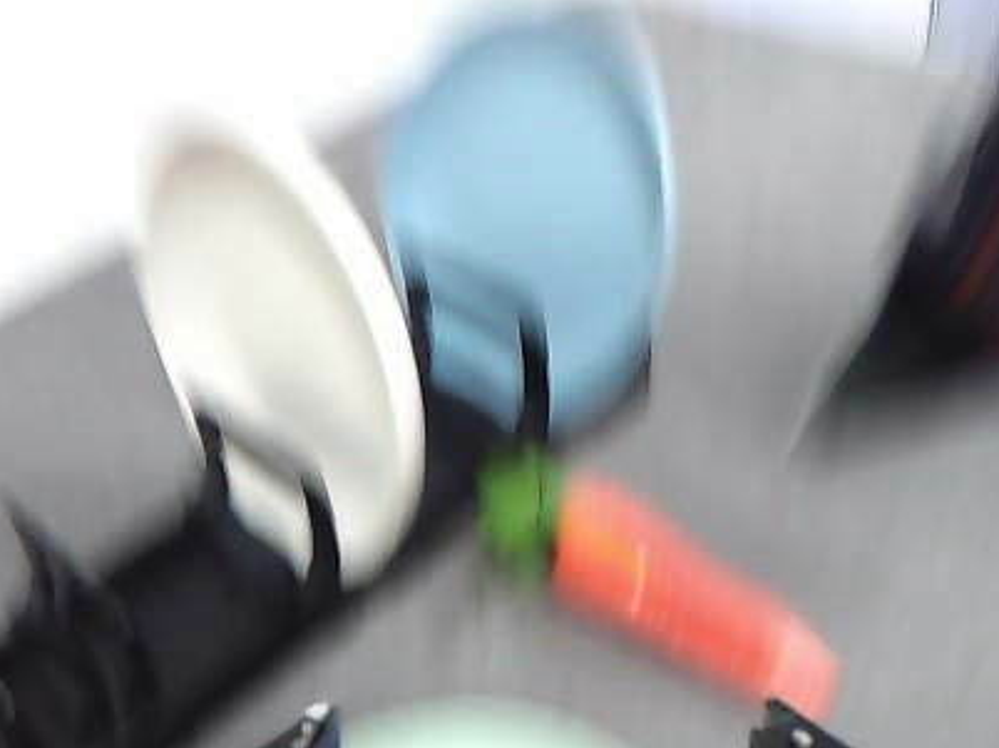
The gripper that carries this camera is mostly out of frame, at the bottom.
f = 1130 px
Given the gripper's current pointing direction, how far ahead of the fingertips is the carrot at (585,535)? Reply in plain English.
Projected onto the approach axis, the distance from the fingertips to the carrot at (585,535) comes to 33.9 cm.
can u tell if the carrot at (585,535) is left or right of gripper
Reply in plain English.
With the gripper as reference, the carrot at (585,535) sits to the right.
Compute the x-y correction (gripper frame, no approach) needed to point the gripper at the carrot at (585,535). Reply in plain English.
The sideways and vertical offset from the gripper's axis to the carrot at (585,535) is 1.5 cm right and 10.8 cm down.
